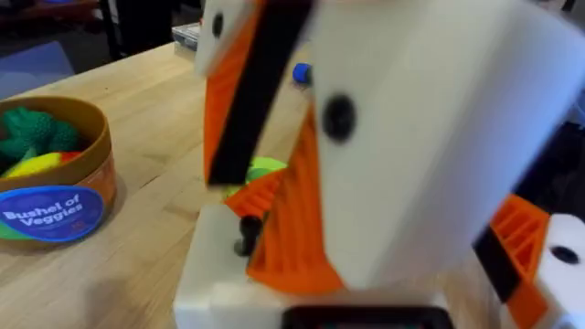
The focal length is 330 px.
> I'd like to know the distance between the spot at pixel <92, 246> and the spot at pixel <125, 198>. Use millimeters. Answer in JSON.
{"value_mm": 69}
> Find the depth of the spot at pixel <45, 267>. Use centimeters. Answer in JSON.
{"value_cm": 30.4}
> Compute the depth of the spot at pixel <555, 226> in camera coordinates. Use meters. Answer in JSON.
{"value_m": 0.100}
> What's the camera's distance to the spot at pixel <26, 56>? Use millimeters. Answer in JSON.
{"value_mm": 1331}
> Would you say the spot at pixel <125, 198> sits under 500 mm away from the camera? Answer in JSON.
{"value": true}
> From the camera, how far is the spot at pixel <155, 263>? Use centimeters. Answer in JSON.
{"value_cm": 32.1}
